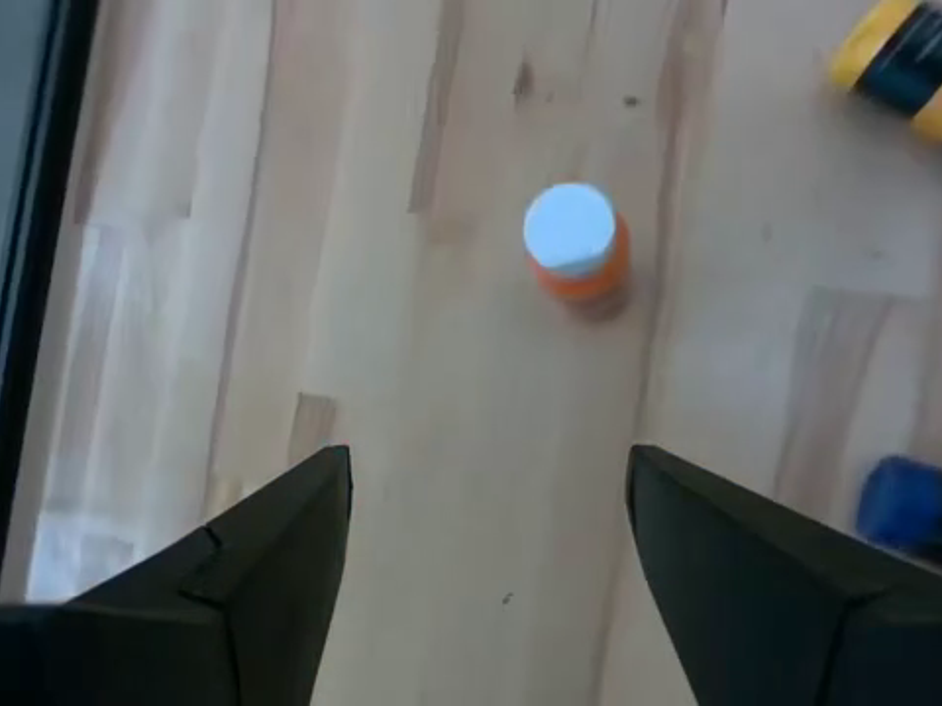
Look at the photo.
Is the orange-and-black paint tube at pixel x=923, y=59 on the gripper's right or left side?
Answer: To grasp the orange-and-black paint tube at pixel x=923, y=59, the jaws have to slide right.
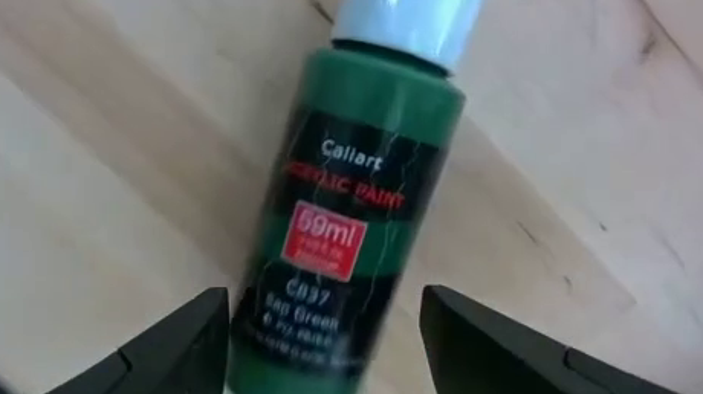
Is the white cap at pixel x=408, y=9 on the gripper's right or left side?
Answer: To grasp the white cap at pixel x=408, y=9, the jaws have to slide right.
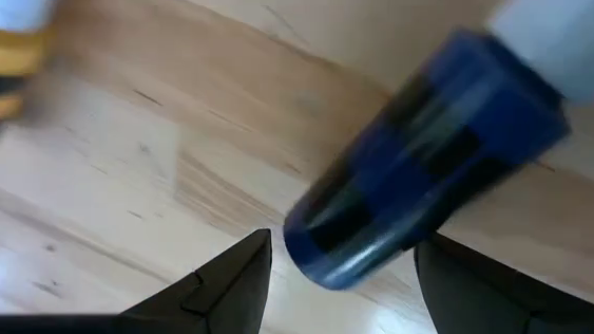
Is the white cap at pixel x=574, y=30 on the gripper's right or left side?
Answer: To grasp the white cap at pixel x=574, y=30, the jaws have to slide right.
